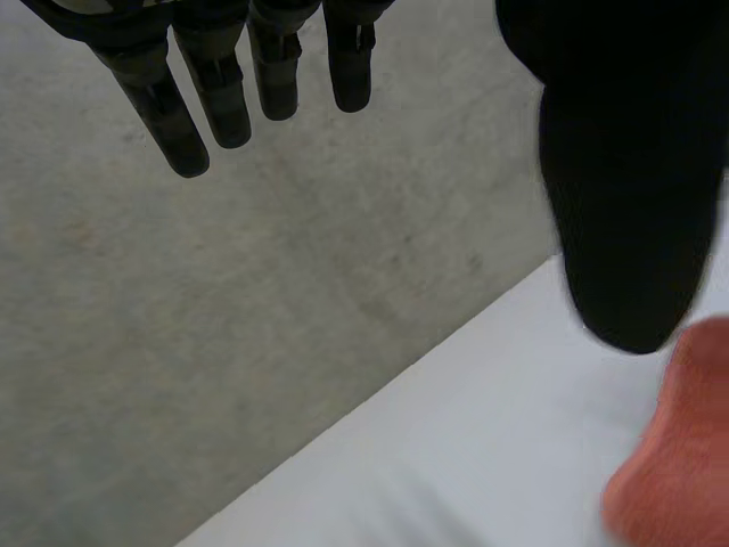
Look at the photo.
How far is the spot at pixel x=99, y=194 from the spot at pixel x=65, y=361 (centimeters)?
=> Around 21.8 centimeters, point to point.
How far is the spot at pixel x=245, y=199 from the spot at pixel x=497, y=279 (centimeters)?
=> Around 42.4 centimeters, point to point.
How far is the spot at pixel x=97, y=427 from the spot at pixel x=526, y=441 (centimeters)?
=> Around 51.9 centimeters, point to point.
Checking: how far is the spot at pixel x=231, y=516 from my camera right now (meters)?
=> Roughly 0.569 meters.
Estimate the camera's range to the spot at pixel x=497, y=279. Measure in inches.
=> Somewhere near 29.6 inches.
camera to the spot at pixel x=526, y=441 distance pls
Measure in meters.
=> I'd say 0.372 meters.
